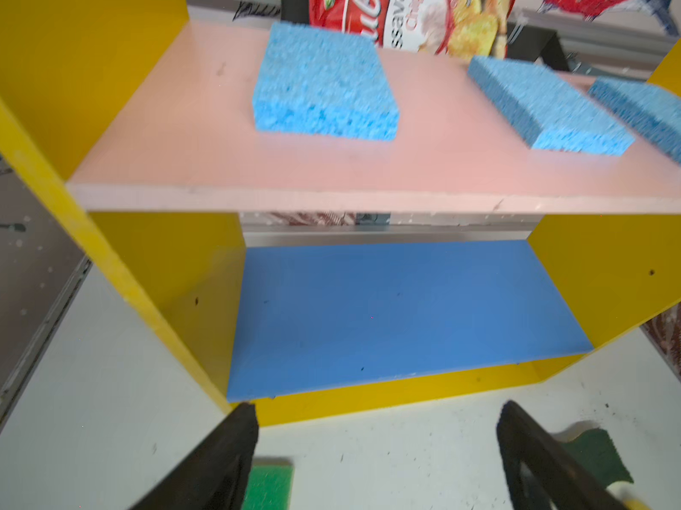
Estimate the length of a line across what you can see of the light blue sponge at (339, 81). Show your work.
Physical size: about 7.4 cm
Edge pixels: (258, 75), (389, 86)
Size in pixels = sqrt((389 - 258)^2 + (86 - 75)^2) = 131 px
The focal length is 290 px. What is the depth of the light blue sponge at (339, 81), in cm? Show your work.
Distance = focal length * physical size / size in pixels = 290 * 7.4 / 131 = 16.4 cm
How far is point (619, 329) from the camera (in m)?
0.381
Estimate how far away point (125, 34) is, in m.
0.147
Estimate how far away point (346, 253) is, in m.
0.453
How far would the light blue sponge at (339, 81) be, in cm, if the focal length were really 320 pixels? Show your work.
Distance = focal length * physical size / size in pixels = 320 * 7.4 / 131 = 18.1 cm
